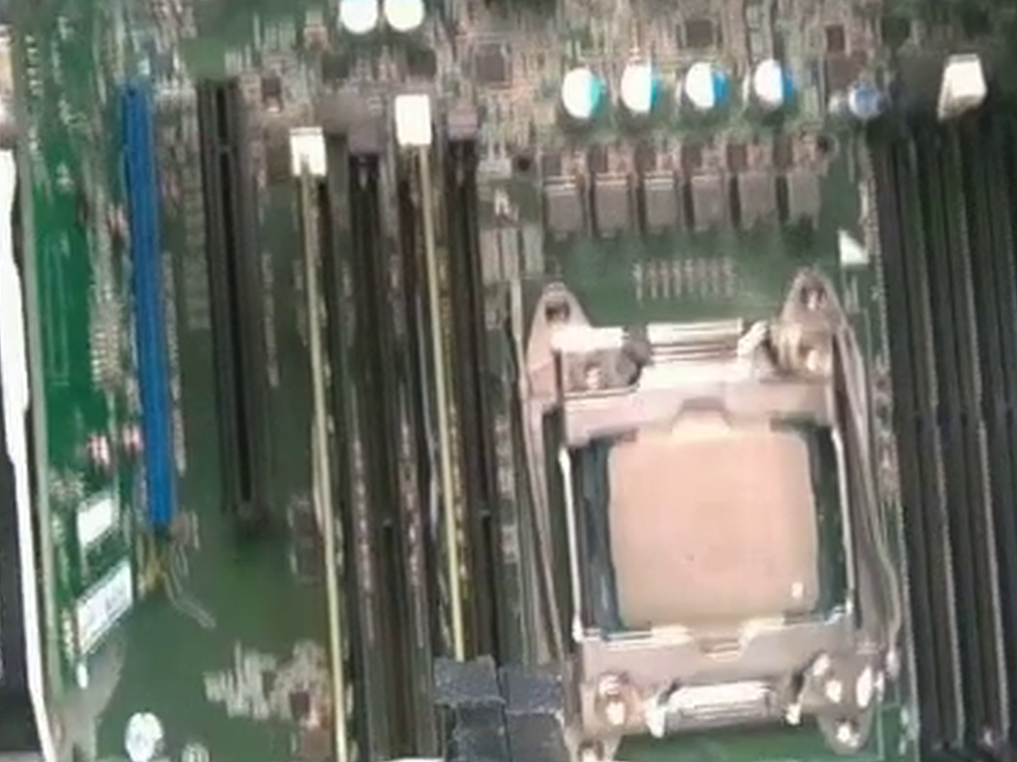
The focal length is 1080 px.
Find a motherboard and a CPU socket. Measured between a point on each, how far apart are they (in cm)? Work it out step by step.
Motherboard: at (516, 242), depth ≈ 23.1 cm
CPU socket: at (695, 489), depth ≈ 22.4 cm
Difference across the image ≈ 6.4 cm
Depth difference = 23.1 − 22.4 = 0.7 cm
Total distance = √(difference across the image² + depth difference²) = √(6.4² + 0.7²) = 6.4 cm
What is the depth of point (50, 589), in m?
0.155
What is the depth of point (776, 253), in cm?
23.4
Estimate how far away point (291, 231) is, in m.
0.229
